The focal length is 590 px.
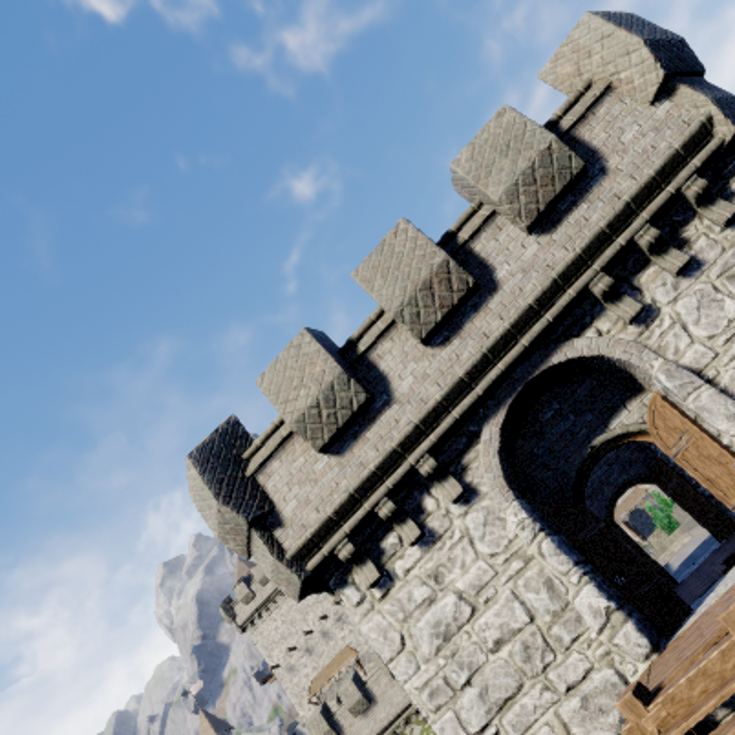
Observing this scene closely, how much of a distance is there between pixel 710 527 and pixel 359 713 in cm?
2841

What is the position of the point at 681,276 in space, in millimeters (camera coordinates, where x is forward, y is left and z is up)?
(8788, -4898, 1399)

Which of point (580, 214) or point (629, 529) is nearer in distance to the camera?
point (580, 214)

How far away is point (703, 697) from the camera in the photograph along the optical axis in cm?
507

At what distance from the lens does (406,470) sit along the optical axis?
31.2 ft

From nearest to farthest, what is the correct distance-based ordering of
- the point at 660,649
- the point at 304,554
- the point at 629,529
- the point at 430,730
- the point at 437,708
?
the point at 660,649, the point at 437,708, the point at 304,554, the point at 430,730, the point at 629,529

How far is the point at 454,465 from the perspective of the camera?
961 cm

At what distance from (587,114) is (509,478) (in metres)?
6.19

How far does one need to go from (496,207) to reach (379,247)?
6.83 ft

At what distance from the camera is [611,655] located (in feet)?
25.4

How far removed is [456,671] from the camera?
864 cm

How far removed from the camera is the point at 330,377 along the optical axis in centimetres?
999

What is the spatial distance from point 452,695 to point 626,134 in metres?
9.28

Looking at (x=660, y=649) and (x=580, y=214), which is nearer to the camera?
(x=660, y=649)

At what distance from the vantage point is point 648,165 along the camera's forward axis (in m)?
9.03

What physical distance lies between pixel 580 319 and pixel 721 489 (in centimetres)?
345

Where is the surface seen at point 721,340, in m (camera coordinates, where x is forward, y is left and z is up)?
(8.26, -5.27, 0.39)

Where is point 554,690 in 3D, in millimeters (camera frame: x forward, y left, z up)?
(7944, -2732, -4694)

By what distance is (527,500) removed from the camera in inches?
386

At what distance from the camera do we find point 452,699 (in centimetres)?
856

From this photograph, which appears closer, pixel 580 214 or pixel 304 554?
pixel 580 214

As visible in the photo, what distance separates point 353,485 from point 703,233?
22.5 feet

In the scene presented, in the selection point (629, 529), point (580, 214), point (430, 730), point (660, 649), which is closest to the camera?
point (660, 649)
